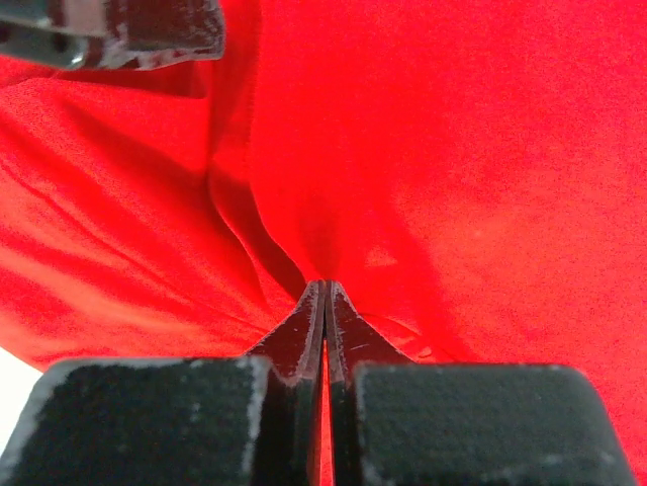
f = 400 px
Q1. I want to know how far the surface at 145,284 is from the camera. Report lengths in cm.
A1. The distance between the lens and the surface at 145,284 is 18.8 cm.

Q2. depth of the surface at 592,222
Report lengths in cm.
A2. The surface at 592,222 appears at a camera distance of 20.9 cm.

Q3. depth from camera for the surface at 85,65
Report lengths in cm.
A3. Relative to the camera, the surface at 85,65 sits at a depth of 7.0 cm.

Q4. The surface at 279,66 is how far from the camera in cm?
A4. Seen from the camera, the surface at 279,66 lies at a depth of 17.4 cm.

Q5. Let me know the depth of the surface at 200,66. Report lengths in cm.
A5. The camera's distance to the surface at 200,66 comes out to 16.3 cm.

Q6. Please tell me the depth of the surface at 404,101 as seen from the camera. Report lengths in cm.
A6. The distance between the lens and the surface at 404,101 is 19.0 cm.

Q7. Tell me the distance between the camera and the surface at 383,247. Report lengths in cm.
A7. Looking through the camera, the surface at 383,247 is about 19.5 cm away.

